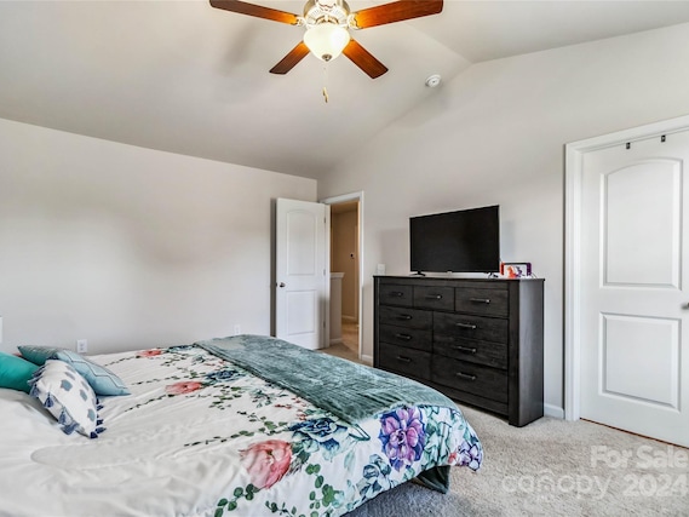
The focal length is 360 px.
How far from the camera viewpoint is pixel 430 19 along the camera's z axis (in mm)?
2650

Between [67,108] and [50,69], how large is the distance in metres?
0.42

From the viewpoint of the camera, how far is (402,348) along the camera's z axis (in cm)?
334

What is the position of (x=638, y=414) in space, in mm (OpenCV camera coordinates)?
(1984, 1057, 2500)

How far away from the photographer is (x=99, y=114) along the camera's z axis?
2963mm

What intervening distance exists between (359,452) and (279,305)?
3.24m

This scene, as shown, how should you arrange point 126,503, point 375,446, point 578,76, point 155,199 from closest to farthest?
point 126,503 → point 375,446 → point 578,76 → point 155,199

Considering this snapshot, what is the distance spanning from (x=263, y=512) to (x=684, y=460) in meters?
2.52

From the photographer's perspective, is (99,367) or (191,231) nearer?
(99,367)

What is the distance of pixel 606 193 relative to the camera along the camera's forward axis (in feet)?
8.73

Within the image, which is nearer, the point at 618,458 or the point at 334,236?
the point at 618,458

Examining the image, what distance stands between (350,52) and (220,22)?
1.04m

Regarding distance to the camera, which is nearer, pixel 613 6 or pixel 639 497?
pixel 639 497

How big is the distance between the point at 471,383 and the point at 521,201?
1.52 meters

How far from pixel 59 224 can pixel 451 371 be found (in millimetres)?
3638

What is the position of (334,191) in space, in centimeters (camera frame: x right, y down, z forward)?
(-14, -89, 473)

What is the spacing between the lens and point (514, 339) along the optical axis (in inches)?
102

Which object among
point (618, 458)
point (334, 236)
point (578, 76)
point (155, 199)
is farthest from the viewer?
point (334, 236)

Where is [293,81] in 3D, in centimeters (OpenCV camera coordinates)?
(-45, -154, 308)

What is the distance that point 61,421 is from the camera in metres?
1.12

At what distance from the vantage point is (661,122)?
237cm

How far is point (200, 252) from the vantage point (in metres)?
3.93

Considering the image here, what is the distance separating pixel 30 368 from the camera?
133 cm
